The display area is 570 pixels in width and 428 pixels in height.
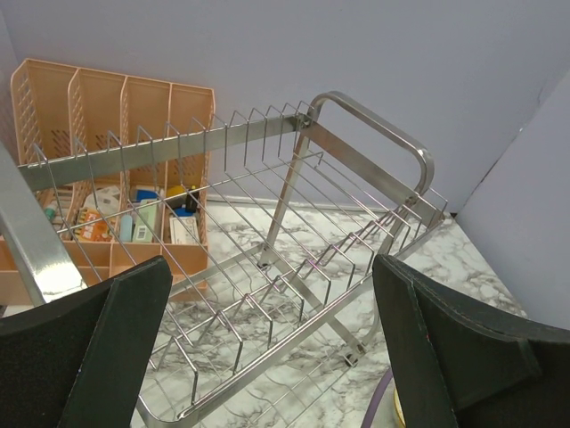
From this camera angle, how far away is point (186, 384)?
1.789ft

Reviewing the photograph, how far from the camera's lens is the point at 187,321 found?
0.624 m

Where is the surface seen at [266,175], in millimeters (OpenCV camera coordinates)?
(-55, -113, 907)

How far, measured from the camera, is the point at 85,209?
703 millimetres

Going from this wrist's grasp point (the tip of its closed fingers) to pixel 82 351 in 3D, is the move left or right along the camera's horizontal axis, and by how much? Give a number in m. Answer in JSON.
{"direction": "left", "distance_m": 0.044}

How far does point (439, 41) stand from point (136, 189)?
29.39 inches

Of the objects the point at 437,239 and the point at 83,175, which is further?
the point at 437,239

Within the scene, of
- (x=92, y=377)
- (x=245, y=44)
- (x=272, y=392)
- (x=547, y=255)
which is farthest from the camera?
(x=547, y=255)

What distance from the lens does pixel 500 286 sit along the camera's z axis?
0.922 m

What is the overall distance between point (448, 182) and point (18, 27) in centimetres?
106.8

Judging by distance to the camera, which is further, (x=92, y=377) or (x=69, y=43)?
(x=69, y=43)

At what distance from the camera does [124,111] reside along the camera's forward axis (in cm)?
65.0

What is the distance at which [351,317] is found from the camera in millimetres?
723

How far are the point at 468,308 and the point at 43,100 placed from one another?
31.54 inches

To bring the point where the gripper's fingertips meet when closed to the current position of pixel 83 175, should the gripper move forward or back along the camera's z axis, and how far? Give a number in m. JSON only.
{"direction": "forward", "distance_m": 0.175}

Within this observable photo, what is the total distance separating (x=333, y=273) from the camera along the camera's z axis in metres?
0.802

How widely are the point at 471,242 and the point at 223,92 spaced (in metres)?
0.869

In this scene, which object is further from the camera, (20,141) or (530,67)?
(530,67)

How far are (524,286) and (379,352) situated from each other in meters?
0.516

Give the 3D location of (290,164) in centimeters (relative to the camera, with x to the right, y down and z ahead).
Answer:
(0.4, -8.9, 57.4)

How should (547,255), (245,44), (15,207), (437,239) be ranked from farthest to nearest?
1. (437,239)
2. (547,255)
3. (245,44)
4. (15,207)

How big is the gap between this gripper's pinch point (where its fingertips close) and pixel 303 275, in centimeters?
63.5

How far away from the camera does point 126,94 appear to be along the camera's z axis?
26.08 inches

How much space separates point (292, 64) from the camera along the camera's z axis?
0.717m

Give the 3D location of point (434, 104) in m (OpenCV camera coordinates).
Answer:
(0.357, -0.279, 0.848)

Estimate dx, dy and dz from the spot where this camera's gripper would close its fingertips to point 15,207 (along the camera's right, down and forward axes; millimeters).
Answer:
(-152, -25, 53)

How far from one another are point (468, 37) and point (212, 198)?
68.8cm
